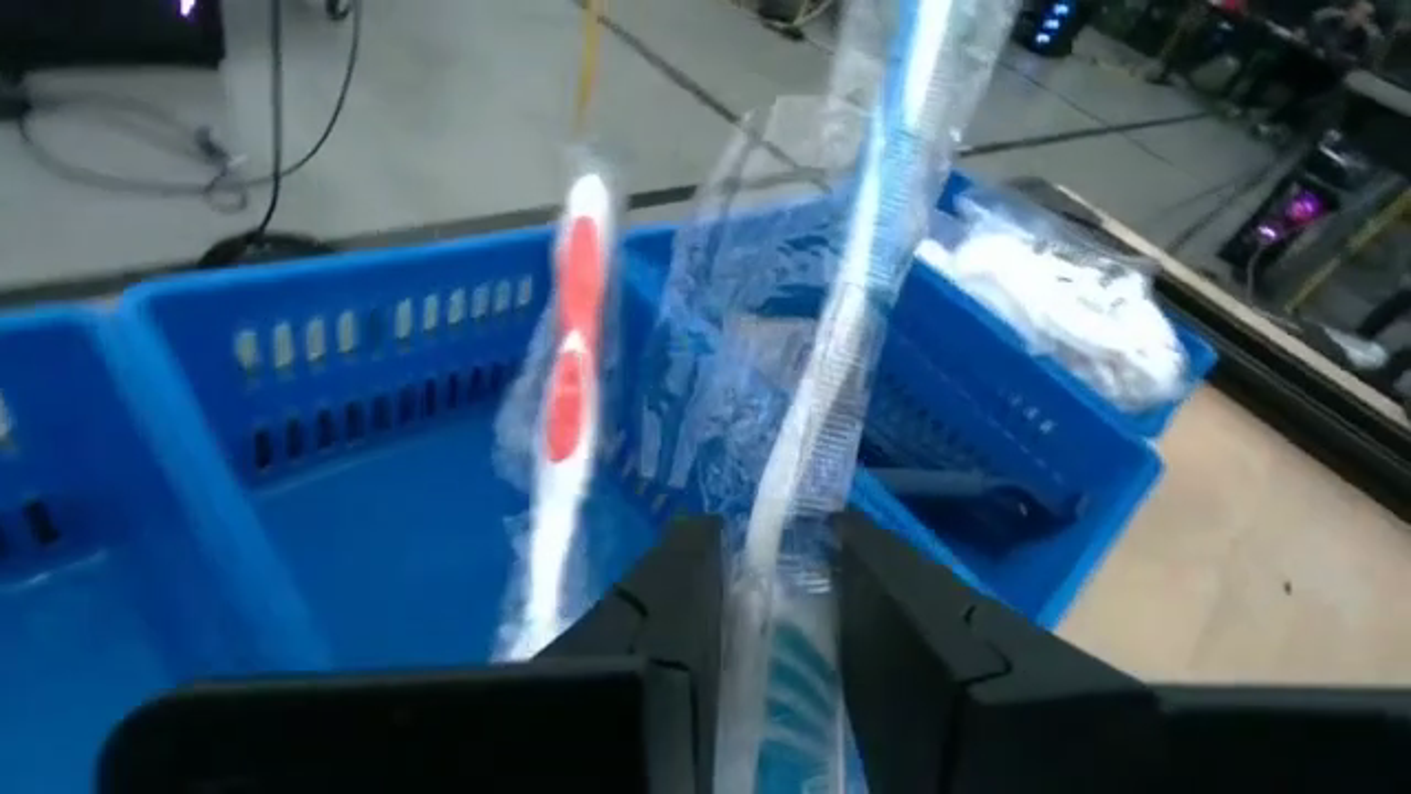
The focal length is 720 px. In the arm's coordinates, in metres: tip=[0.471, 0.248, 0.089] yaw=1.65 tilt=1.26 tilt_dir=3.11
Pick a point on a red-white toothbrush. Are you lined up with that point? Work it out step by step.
Red-white toothbrush: at (576, 398)
Where the gripper would land if lowered straight down: (777, 530)
Gap right in the picture ≈ -0.033 m
Gap up in the picture ≈ 0.058 m
Picture right, in the arm's axes = (cos(yaw), sin(yaw)) = (cos(1.65), sin(1.65)) = (-0.079, 0.997)
Picture up, in the arm's axes = (-sin(yaw), cos(yaw)) = (-0.997, -0.079)
Move = gap right · picture right + gap up · picture up = -0.033 · (-0.079, 0.997) + 0.058 · (-0.997, -0.079) = (-0.055, -0.037) m
New position = tip + move = (0.471, 0.248) + (-0.055, -0.037) = (0.416, 0.211) m
Length of the move = √((-0.055)² + (-0.037)²) = 0.066 m
Lined up (within 0.02 m)? 0.066 ≥ 0.02, so no
